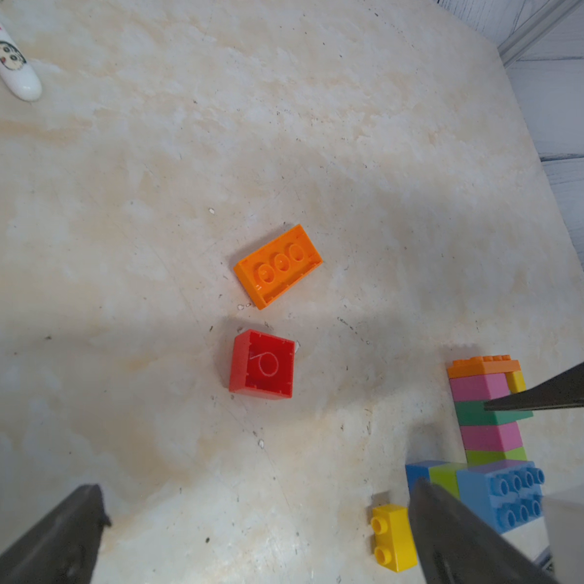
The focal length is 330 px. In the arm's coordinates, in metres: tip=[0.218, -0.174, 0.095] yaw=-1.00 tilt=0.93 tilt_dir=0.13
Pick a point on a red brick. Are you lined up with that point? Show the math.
Red brick: at (261, 373)
Going straight down, the gripper lands at: (166, 469)
Gap right in the picture ≈ 0.042 m
Gap up in the picture ≈ 0.045 m
Picture right, in the arm's axes = (cos(yaw), sin(yaw)) = (cos(-1.00), sin(-1.00)) = (0.540, -0.841)
Picture up, in the arm's axes = (-sin(yaw), cos(yaw)) = (0.841, 0.540)
Move = gap right × picture right + gap up × picture up = 0.042 × (0.540, -0.841) + 0.045 × (0.841, 0.540) = (0.061, -0.011) m
New position = tip + move = (0.218, -0.174) + (0.061, -0.011) = (0.279, -0.185) m
Length of the move = √(0.061² + (-0.011)²) = 0.062 m
Lined up (within 0.02 m)? 0.062 ≥ 0.02, so no
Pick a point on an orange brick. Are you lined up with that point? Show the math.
Orange brick: at (277, 265)
Going straight down, the gripper lands at: (166, 469)
Gap right in the picture ≈ 0.060 m
Gap up in the picture ≈ 0.114 m
Picture right, in the arm's axes = (cos(yaw), sin(yaw)) = (cos(-1.00), sin(-1.00)) = (0.540, -0.841)
Picture up, in the arm's axes = (-sin(yaw), cos(yaw)) = (0.841, 0.540)
Move = gap right × picture right + gap up × picture up = 0.060 × (0.540, -0.841) + 0.114 × (0.841, 0.540) = (0.128, 0.011) m
New position = tip + move = (0.218, -0.174) + (0.128, 0.011) = (0.346, -0.163) m
Length of the move = √(0.128² + 0.011²) = 0.128 m
Lined up (within 0.02 m)? 0.128 ≥ 0.02, so no
